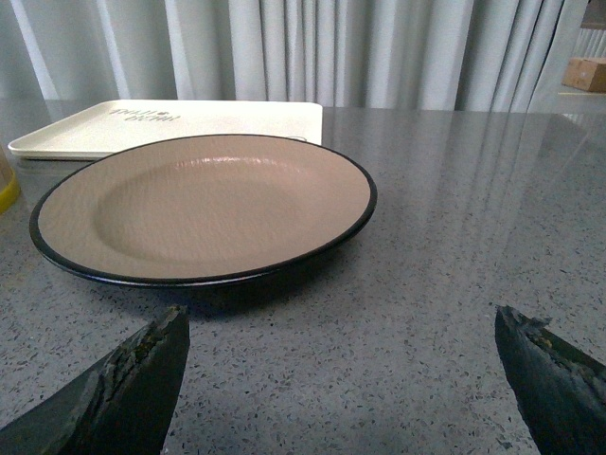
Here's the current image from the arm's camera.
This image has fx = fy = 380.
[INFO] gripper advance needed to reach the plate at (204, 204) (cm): 20
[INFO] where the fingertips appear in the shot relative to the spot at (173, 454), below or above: above
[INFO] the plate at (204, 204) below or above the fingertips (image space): above
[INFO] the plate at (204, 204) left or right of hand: left
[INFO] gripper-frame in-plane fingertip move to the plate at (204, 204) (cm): left: 9 / down: 6
